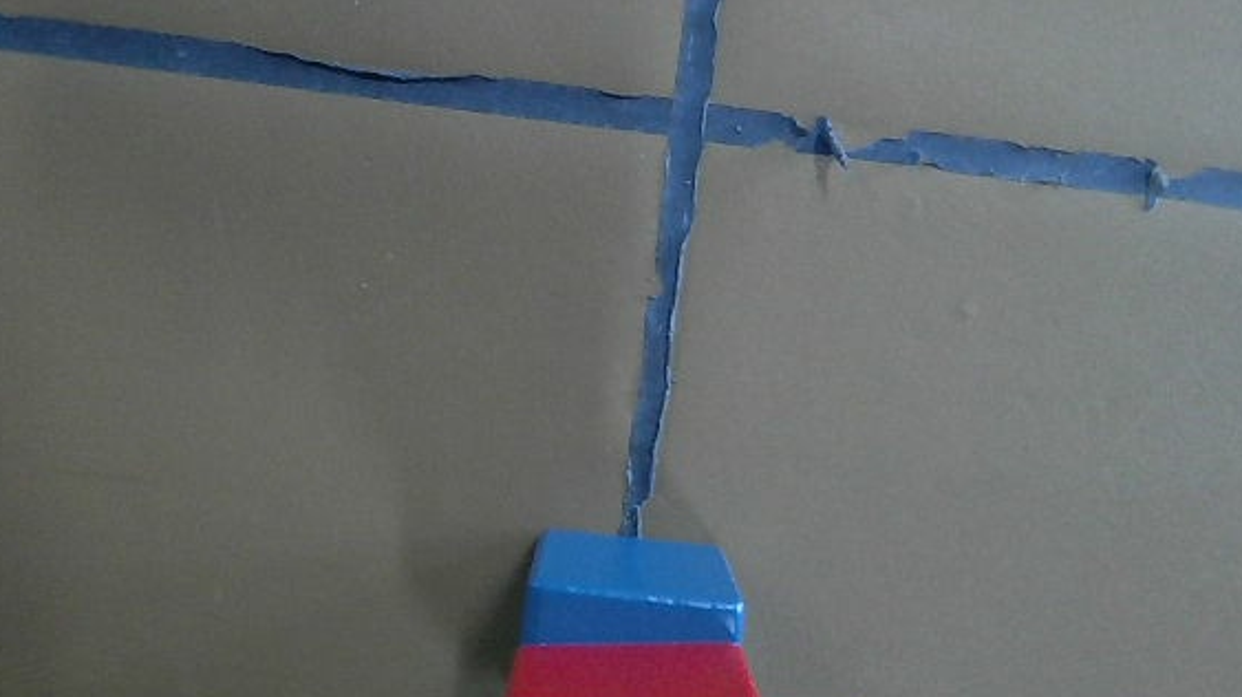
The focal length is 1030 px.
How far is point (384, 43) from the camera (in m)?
0.272
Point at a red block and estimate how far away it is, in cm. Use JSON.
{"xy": [554, 673], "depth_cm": 21.2}
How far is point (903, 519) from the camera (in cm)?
28.1
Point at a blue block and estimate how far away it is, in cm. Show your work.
Pixel: (598, 590)
Edges: (528, 586), (737, 586)
Apparent size = 737 - 528 = 209 px
Actual size ~ 5.1 cm
Depth = focal length * actual size / apparent size = 1030 * 5.1 / 209 = 25.1 cm
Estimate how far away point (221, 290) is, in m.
0.275
